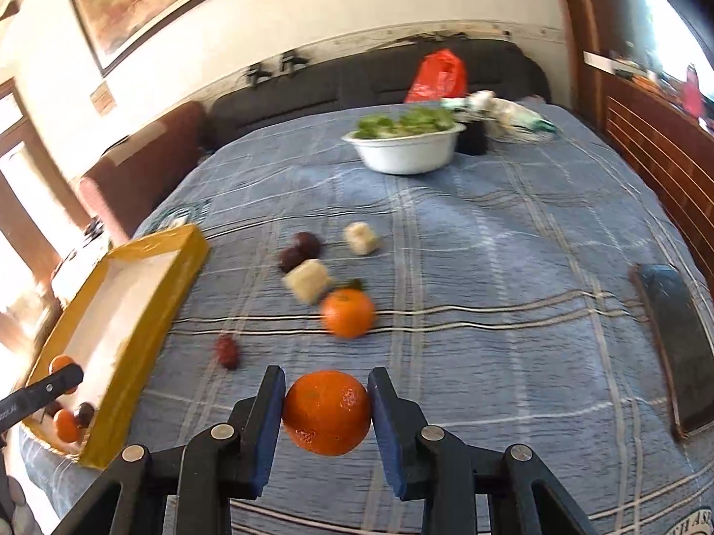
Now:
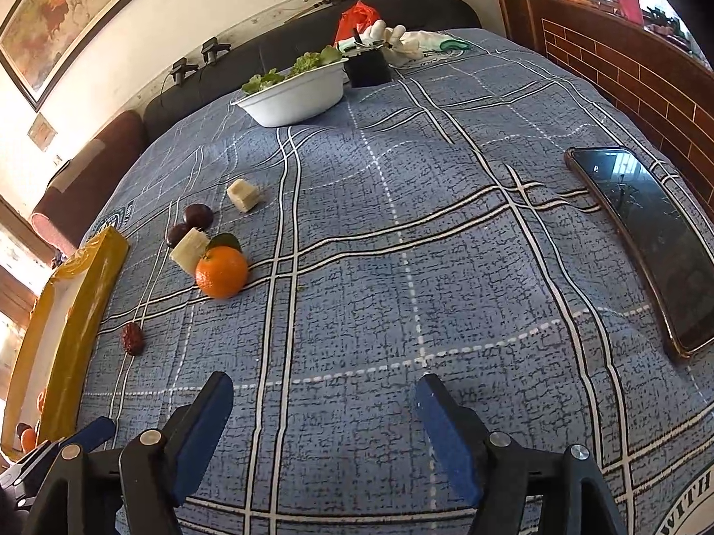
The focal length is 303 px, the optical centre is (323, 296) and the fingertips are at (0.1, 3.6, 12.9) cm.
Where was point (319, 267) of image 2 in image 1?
[442, 330]
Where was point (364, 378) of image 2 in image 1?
[477, 428]
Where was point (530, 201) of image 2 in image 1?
[604, 308]
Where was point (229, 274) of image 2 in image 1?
[360, 318]
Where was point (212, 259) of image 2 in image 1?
[347, 300]
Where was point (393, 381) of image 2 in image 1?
[500, 432]
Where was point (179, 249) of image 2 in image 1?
[297, 277]
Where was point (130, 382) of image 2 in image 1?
[220, 395]
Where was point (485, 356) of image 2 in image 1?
[562, 422]
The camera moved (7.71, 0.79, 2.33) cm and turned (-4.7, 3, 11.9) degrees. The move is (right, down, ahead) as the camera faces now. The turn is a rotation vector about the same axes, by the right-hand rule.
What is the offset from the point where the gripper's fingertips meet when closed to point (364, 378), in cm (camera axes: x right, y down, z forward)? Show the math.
Same point in image 1: (477, 428)
Lens distortion: too large to triangulate
Estimated depth ≈ 13.5 cm
Right of the camera ≈ 1.9 cm
Down from the camera ≈ 3.8 cm
Offset = (right, down, depth) - fingertips = (1.9, 3.8, 13.5) - (0.1, 3.6, 12.9) = (1.8, 0.2, 0.6) cm
Between the fingers? maybe
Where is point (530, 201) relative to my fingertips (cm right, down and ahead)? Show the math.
Same point in image 1: (604, 308)
Lens distortion: too large to triangulate
Estimated depth ≈ 13.7 cm
Right of the camera ≈ 11.9 cm
Down from the camera ≈ -5.4 cm
Offset = (right, down, depth) - fingertips = (11.9, -5.4, 13.7) - (0.1, 3.6, 12.9) = (11.8, -9.0, 0.8) cm
Between the fingers? no
